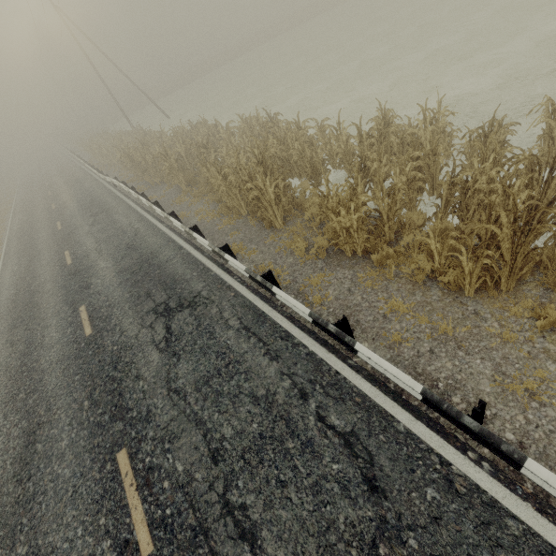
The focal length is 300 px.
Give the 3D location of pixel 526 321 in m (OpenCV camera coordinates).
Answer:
(3.73, 0.66, 4.42)

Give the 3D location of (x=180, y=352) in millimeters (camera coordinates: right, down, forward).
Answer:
(-2082, 1599, 6378)

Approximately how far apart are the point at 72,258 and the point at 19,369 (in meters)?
5.67

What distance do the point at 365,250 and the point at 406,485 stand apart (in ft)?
14.5

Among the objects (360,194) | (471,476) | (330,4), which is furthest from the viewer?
(330,4)

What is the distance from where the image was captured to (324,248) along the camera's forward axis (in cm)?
688

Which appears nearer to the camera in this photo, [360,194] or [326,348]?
[326,348]

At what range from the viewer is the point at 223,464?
4353 mm

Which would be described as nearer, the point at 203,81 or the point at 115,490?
the point at 115,490

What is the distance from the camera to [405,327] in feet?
16.4

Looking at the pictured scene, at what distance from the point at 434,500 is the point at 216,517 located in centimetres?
273

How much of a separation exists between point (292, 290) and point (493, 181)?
4.52 m

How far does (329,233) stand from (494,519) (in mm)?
5205

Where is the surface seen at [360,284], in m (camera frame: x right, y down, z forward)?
(1.71, 0.14, 6.16)

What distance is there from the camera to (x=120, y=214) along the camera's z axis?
14.7 metres

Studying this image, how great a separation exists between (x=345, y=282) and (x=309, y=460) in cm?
350

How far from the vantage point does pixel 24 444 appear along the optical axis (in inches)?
245

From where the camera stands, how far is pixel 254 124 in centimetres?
1435

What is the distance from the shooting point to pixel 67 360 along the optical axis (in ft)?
25.2

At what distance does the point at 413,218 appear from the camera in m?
6.48

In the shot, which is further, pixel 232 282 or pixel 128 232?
pixel 128 232

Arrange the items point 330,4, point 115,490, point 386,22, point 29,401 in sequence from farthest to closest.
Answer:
point 330,4 → point 386,22 → point 29,401 → point 115,490
